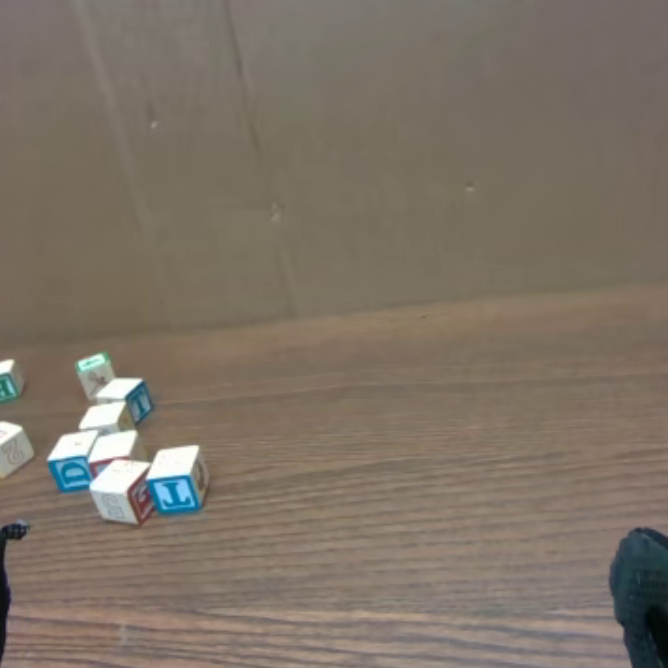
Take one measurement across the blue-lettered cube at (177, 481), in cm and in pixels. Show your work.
Physical span ≈ 4.1 cm
Opposite edges: (173, 450), (182, 513)
Span in the image = √((182 − 173)² + (513 − 450)²) = 64 px
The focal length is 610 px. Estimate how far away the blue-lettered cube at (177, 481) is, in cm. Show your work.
Depth = focal length × physical span / span in the image = 610 × 4.1 / 64 = 39.1 cm
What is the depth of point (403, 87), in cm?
53.8
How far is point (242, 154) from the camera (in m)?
0.589
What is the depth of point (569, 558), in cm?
30.8
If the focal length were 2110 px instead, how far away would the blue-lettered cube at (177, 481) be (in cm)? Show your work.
Depth = focal length × physical span / span in the image = 2110 × 4.1 / 64 = 135.2 cm
